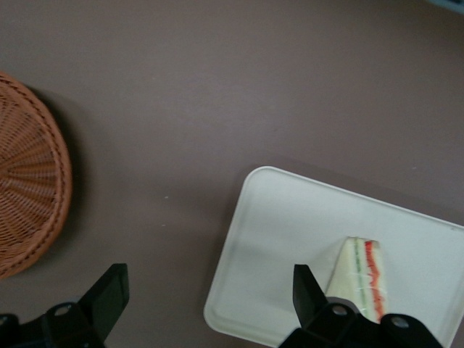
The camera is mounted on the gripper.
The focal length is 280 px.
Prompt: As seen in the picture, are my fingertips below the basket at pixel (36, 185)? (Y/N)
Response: Y

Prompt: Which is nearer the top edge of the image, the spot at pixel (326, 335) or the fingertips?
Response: the fingertips

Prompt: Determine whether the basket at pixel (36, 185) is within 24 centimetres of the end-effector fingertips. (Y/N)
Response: N

